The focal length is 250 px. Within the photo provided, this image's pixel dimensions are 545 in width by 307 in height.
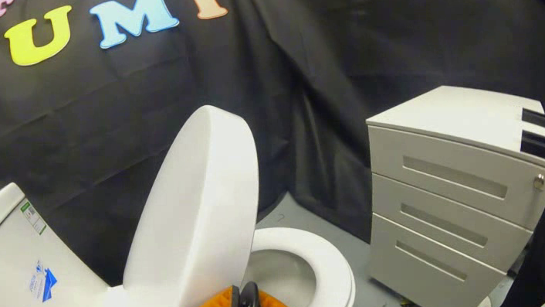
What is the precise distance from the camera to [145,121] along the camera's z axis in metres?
0.917

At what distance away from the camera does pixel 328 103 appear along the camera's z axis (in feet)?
3.598

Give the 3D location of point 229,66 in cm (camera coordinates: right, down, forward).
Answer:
(-19.6, -48.6, 115.1)

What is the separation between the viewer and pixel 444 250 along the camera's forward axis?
0.401 m

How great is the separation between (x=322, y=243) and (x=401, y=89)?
2.508ft

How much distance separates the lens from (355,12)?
0.841 meters

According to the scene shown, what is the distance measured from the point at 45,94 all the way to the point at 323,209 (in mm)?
1366

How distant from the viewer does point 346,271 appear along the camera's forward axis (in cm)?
33.9

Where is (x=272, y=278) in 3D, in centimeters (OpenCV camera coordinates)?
(0.4, 28.2, 44.7)

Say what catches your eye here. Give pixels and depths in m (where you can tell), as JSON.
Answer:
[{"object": "white three-drawer cabinet", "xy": [456, 206], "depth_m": 0.356}, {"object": "bowl", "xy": [286, 274], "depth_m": 0.435}, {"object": "tank", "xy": [8, 274]}, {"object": "seat ring", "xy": [333, 279]}]

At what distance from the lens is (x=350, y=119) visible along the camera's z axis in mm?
1068

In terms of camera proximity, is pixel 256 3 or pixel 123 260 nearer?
pixel 123 260

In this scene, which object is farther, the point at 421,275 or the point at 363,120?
the point at 363,120

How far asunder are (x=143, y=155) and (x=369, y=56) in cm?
100.5

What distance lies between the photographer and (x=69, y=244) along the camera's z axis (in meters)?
0.703

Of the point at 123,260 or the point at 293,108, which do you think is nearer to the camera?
the point at 123,260

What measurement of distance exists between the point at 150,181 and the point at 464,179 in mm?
1008

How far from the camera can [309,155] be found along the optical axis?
50.10 inches
